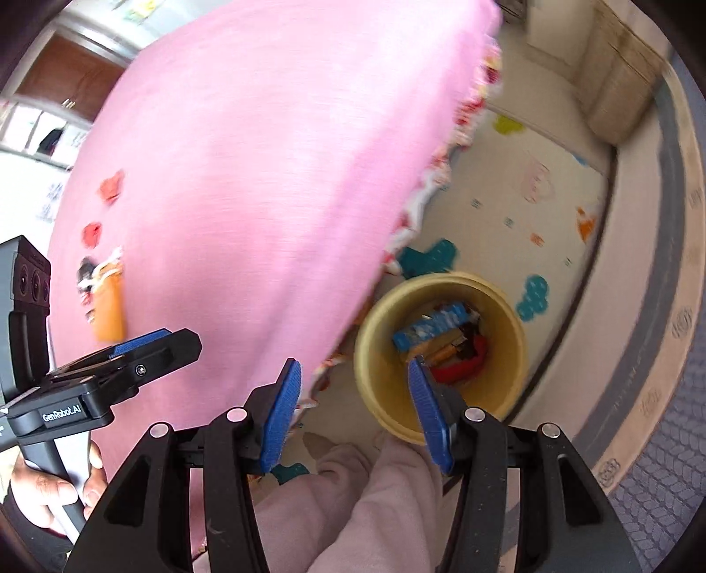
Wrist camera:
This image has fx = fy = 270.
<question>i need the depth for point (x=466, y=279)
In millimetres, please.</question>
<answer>Point (x=466, y=279) sits about 394 mm away.</answer>
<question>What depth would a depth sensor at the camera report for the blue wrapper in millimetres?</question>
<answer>The depth is 573 mm.</answer>
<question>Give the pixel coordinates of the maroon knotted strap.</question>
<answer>This image doesn't seem to have a maroon knotted strap in it.</answer>
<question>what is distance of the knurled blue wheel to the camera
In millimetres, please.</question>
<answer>I don't see any knurled blue wheel in this image.</answer>
